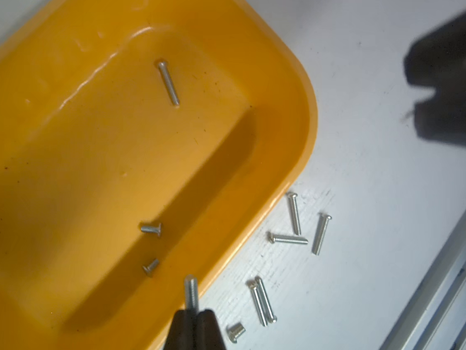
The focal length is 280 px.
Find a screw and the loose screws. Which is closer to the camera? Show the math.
Screw: at (190, 291), depth ≈ 9.6 cm
Loose screws: at (263, 300), depth ≈ 22.4 cm
Comparison: 9.6 < 22.4
Answer: screw
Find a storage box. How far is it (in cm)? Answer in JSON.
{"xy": [300, 126], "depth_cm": 17.8}
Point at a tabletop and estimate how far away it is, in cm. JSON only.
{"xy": [365, 48], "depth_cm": 25.2}
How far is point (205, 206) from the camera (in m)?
0.220
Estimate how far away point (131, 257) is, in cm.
21.1
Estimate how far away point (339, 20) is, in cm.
25.1
